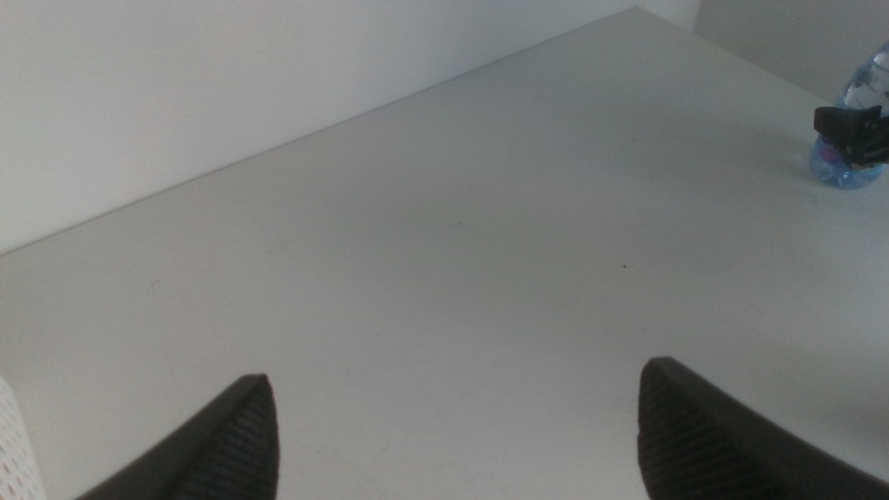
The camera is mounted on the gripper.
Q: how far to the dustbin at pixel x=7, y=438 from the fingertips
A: 44.5 centimetres
